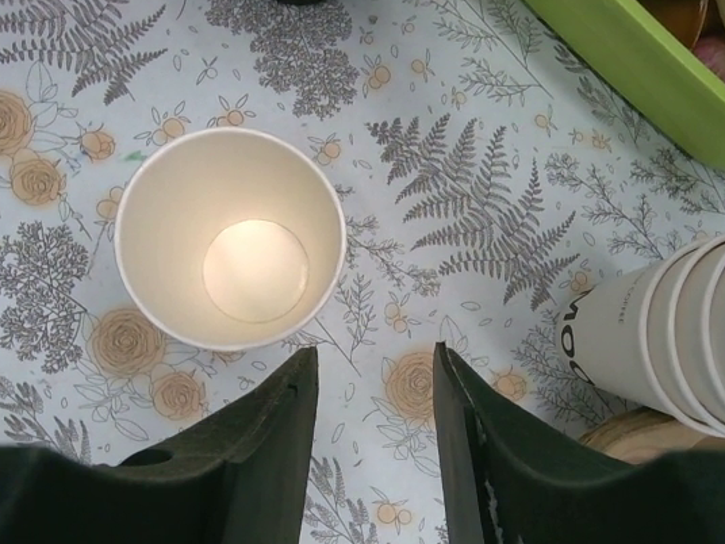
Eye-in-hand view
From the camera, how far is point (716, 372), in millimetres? 184
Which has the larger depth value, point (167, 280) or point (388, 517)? point (388, 517)
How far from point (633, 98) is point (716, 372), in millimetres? 223
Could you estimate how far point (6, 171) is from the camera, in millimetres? 310
